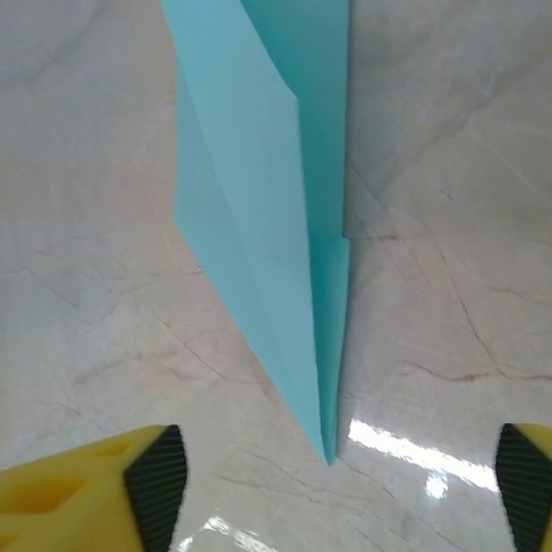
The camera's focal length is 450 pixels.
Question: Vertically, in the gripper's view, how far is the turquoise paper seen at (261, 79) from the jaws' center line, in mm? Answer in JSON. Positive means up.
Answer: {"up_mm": 66}

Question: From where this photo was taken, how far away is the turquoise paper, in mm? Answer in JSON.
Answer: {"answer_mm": 143}

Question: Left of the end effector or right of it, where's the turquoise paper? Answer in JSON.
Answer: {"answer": "left"}

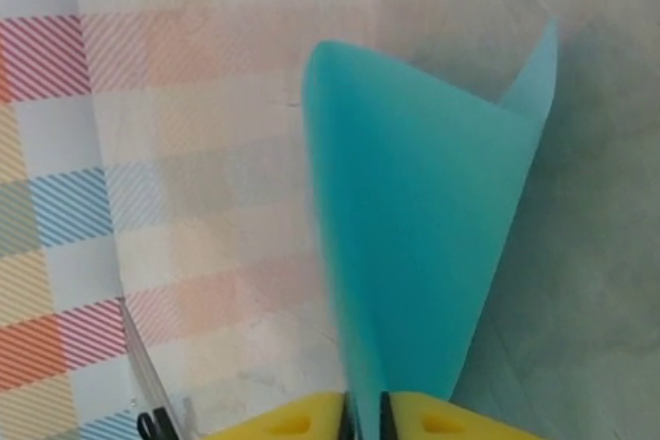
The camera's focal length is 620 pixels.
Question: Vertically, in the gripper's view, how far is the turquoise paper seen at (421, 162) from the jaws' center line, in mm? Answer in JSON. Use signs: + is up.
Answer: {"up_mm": 26}

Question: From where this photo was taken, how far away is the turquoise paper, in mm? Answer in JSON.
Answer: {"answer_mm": 116}

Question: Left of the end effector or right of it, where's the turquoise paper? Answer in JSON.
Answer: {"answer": "right"}

